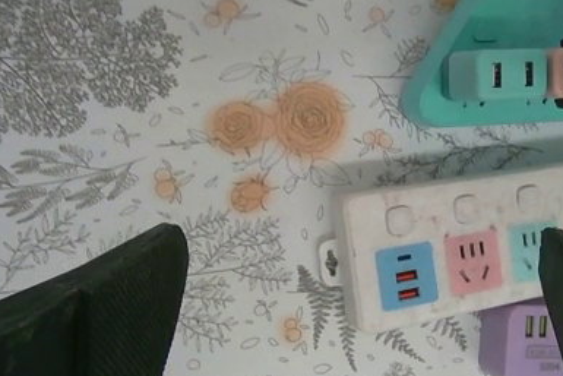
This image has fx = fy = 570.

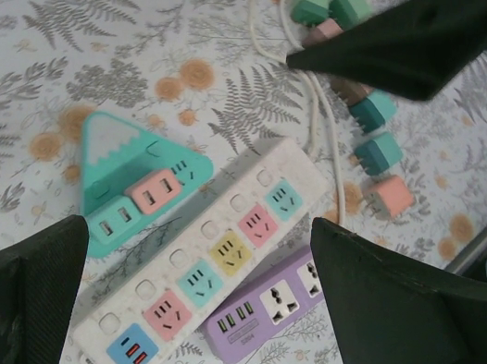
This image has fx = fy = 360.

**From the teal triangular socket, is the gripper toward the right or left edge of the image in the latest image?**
Right

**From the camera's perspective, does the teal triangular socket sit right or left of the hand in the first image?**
Right

